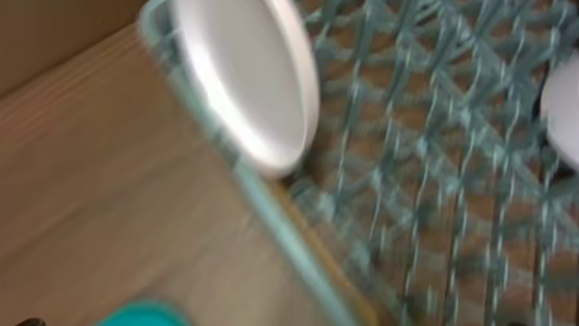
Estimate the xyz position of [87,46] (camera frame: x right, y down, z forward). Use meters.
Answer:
(-0.222, -0.128, 0.500)

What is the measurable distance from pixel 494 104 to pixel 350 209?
0.567 feet

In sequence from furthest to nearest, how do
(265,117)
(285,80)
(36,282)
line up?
1. (36,282)
2. (265,117)
3. (285,80)

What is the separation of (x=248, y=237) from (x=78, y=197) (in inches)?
7.01

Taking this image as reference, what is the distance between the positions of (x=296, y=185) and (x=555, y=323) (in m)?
0.253

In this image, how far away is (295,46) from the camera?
0.286 m

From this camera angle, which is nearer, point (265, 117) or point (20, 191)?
point (265, 117)

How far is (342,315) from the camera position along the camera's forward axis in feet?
1.028

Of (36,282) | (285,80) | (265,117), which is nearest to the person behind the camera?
(285,80)

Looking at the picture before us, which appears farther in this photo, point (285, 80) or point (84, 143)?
point (84, 143)

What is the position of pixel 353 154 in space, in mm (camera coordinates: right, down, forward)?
(62, -8, 452)

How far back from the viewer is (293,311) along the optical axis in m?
0.415

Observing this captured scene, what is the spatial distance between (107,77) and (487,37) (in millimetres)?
395

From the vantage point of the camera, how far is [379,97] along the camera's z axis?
0.467 metres

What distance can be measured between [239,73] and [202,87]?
3.5 centimetres

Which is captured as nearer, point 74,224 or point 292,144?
point 292,144

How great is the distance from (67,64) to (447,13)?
407mm

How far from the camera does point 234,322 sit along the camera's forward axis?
415 mm

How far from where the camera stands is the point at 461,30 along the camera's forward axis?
0.474m

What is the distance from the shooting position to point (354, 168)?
446 mm

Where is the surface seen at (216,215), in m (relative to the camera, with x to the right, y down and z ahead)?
(-0.071, 0.051, 0.444)

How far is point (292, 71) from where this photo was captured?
293 millimetres

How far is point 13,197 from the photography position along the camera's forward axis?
18.11 inches
